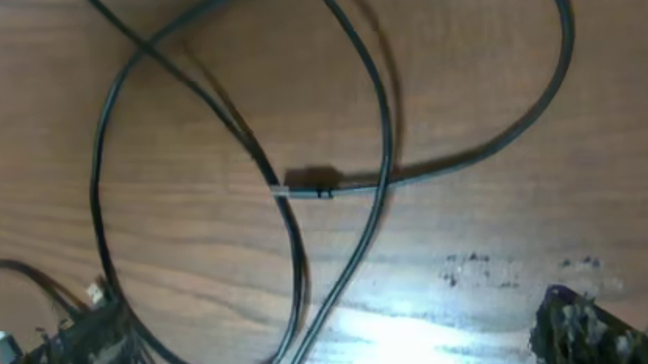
Measure the sideways offset of the plug seen at [306, 192] from the jaws. Measure in mm. Answer: 11 mm to the left
What's the approach distance from the fingertips to the plug seen at [306, 192], in mm? Answer: 179 mm
